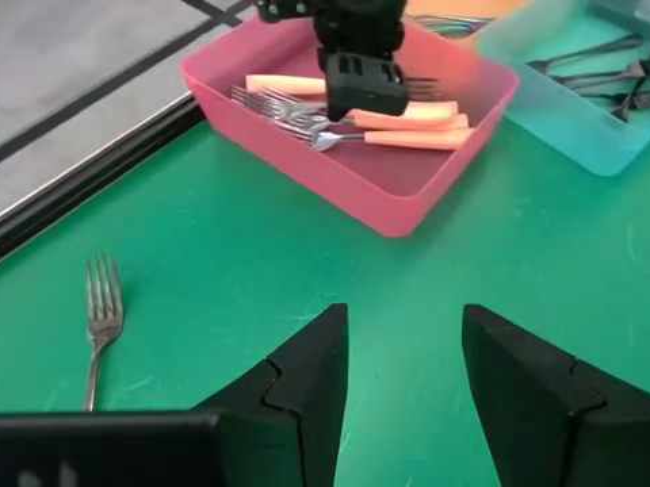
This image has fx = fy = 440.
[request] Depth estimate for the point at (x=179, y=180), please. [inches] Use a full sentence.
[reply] The point at (x=179, y=180) lies at roughly 16.5 inches from the camera.
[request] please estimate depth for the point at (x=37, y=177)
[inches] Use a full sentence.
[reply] From where the picture was taken, the point at (x=37, y=177) is about 63.4 inches away.
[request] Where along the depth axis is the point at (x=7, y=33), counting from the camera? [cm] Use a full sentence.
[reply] The z-distance from the camera to the point at (x=7, y=33) is 208.5 centimetres.
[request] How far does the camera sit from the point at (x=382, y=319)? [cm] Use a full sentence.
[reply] The distance from the camera to the point at (x=382, y=319) is 33.2 centimetres.
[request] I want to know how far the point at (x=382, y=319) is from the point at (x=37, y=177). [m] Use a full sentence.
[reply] Between the point at (x=382, y=319) and the point at (x=37, y=177), the distance is 1.671 metres.
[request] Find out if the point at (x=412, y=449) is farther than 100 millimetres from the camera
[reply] yep
